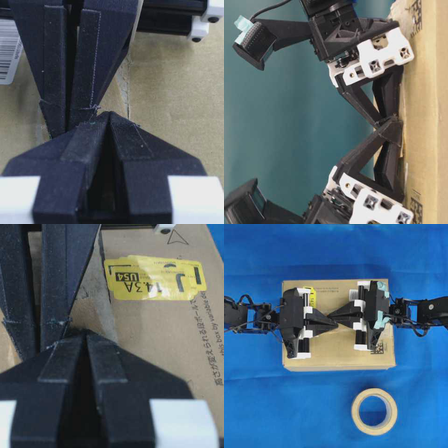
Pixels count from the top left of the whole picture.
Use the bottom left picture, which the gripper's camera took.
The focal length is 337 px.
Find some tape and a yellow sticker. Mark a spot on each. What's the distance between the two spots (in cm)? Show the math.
Tape: pixel (85, 314), depth ≈ 17.7 cm
Yellow sticker: pixel (156, 279), depth ≈ 19.8 cm
Offset in the image plane ≈ 4.7 cm
Depth offset = 19.8 - 17.7 = 2.1 cm
Straight-line distance = √(offset in the image plane² + depth offset²) = √(4.7² + 2.1²) = 5.1 cm
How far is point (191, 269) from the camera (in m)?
0.207
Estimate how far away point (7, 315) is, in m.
0.130
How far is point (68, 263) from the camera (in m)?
0.126
